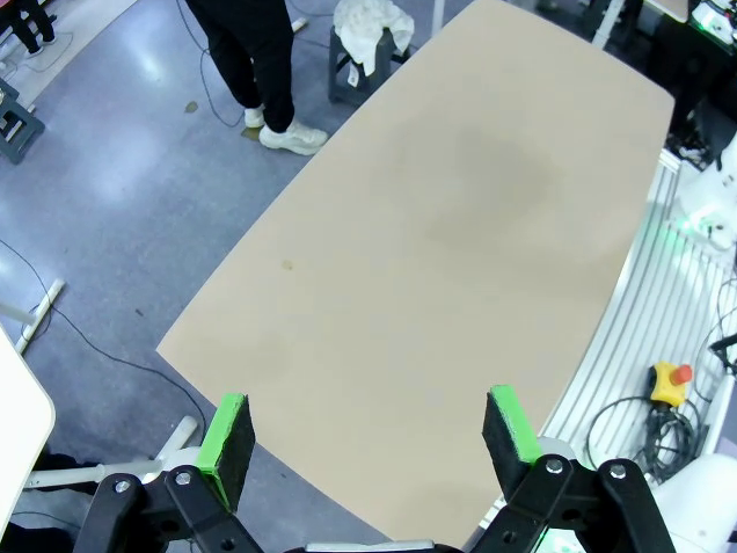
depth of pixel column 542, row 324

~65.6 cm

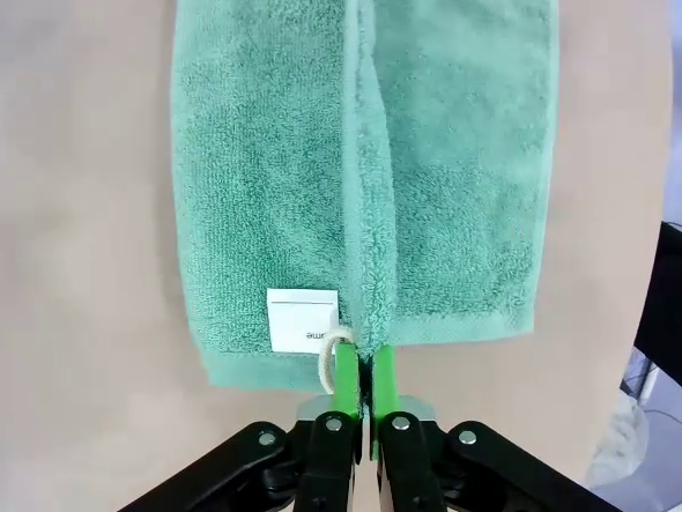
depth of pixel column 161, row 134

~19.4 cm

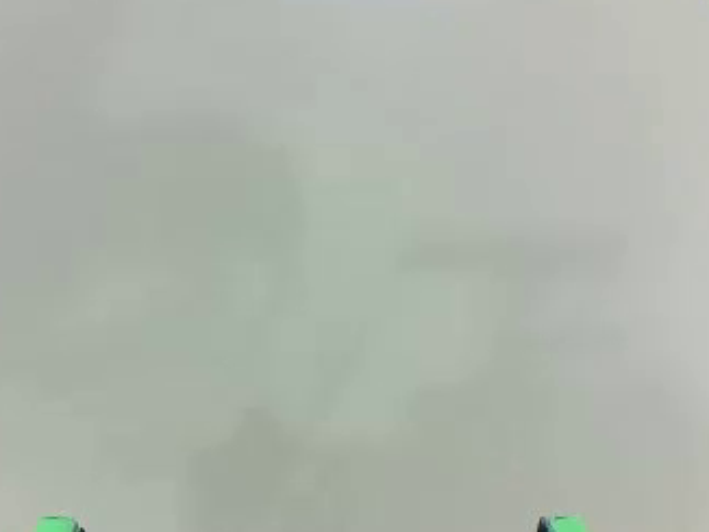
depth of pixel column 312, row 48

~29.0 cm

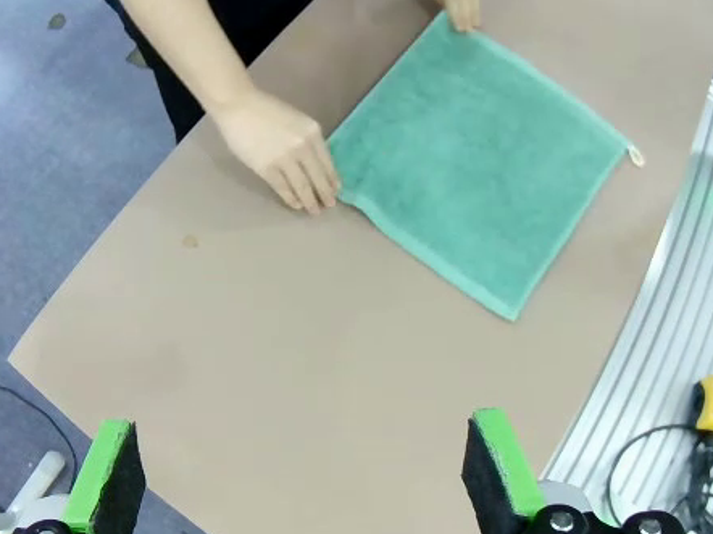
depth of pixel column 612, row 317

~68.7 cm

